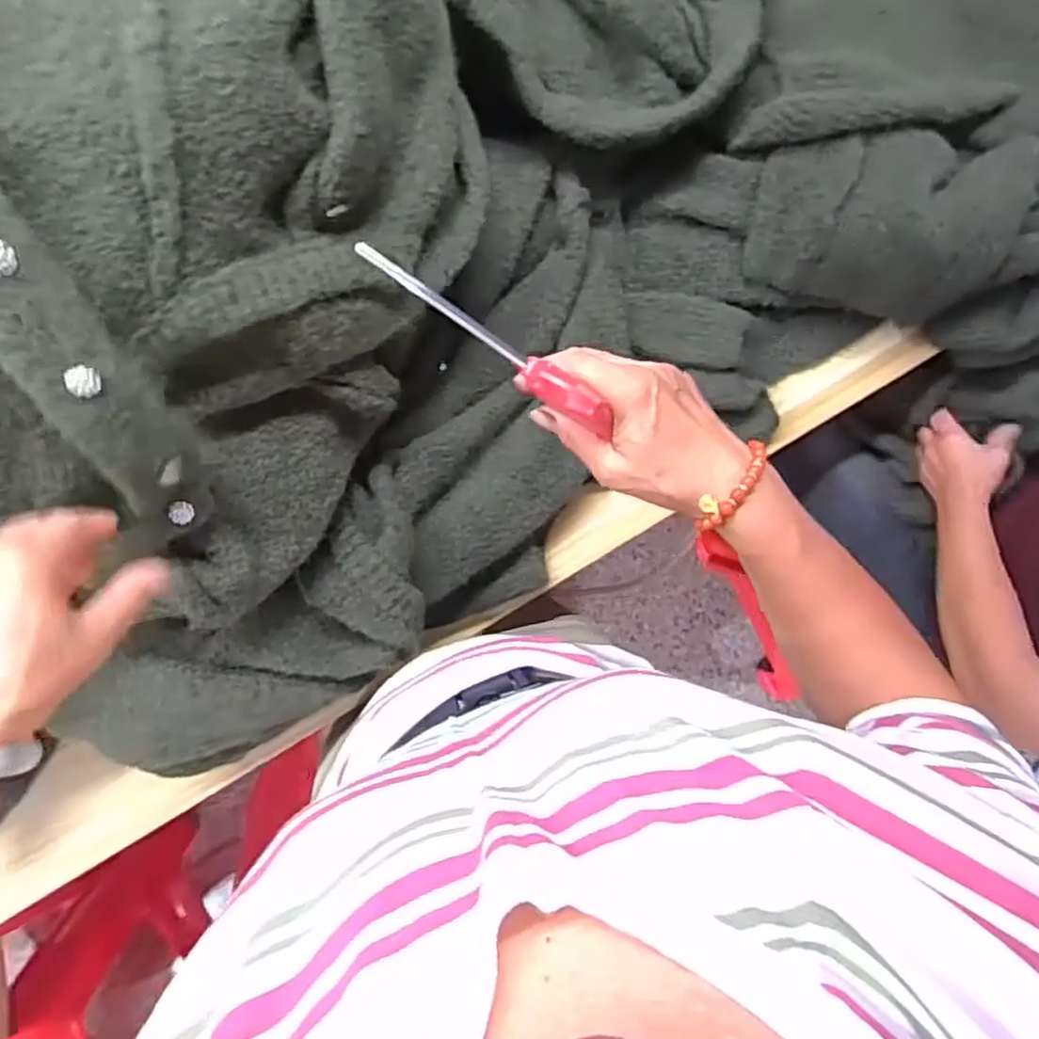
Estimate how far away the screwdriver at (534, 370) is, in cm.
37.8
